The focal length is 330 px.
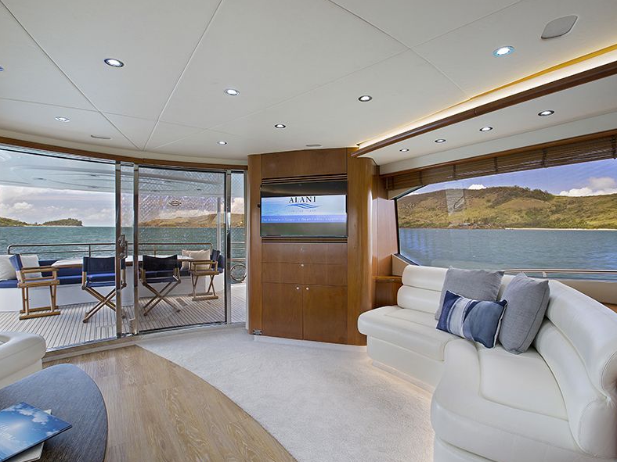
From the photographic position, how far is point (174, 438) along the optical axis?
230cm

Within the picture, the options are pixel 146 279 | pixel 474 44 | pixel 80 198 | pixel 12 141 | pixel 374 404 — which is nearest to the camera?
pixel 474 44

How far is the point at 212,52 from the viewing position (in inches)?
75.1

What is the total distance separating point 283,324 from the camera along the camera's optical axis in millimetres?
4292

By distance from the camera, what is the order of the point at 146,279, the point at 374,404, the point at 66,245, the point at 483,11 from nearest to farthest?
1. the point at 483,11
2. the point at 374,404
3. the point at 146,279
4. the point at 66,245

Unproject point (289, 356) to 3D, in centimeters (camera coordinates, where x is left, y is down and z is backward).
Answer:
(21, 144, -379)

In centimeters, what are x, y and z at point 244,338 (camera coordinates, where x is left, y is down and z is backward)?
(84, 144, -444)

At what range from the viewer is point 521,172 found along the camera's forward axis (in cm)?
331

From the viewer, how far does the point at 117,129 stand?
11.3 feet

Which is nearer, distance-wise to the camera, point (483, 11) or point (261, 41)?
point (483, 11)

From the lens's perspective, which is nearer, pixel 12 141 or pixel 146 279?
pixel 12 141

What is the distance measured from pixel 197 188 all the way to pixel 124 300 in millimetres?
2542

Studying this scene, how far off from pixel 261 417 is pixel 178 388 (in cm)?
99

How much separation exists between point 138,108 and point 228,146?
1339 mm

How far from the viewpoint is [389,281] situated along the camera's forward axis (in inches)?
159

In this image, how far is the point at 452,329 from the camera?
2.79 m

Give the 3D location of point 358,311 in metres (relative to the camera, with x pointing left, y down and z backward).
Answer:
(-0.61, 0.97, -3.94)

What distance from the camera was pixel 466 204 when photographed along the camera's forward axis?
382 cm

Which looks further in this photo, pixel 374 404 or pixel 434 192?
pixel 434 192

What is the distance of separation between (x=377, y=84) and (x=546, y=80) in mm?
1132

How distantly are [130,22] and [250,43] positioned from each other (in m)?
0.57

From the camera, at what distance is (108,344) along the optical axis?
420 centimetres

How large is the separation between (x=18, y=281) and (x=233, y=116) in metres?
5.13
